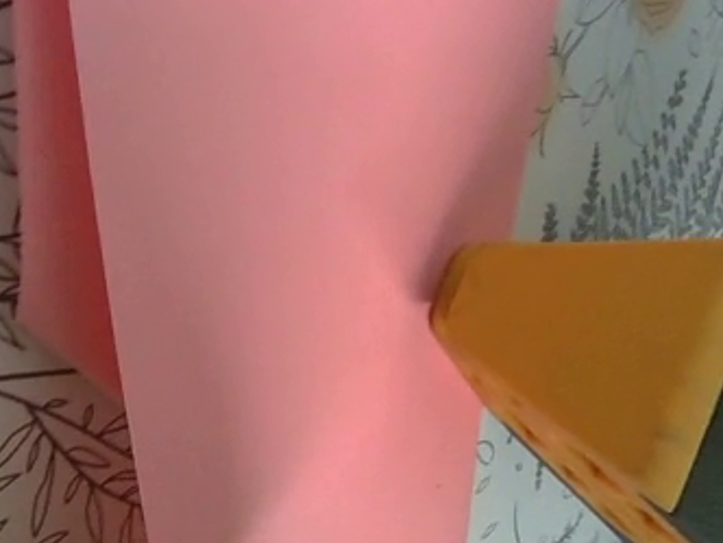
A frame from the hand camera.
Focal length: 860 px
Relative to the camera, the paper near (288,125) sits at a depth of 97 millimetres.
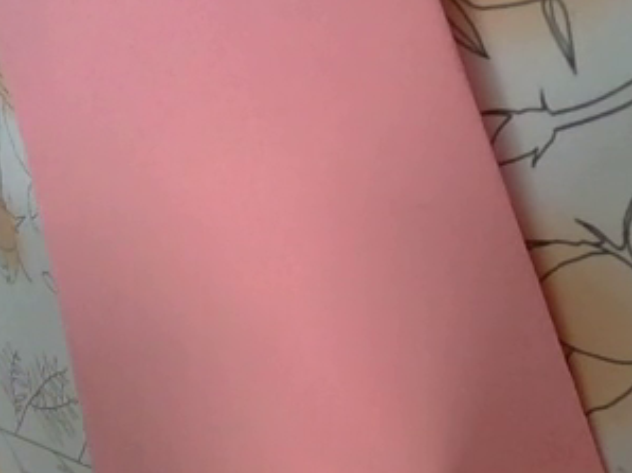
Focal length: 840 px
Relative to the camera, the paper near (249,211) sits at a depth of 100 millimetres.
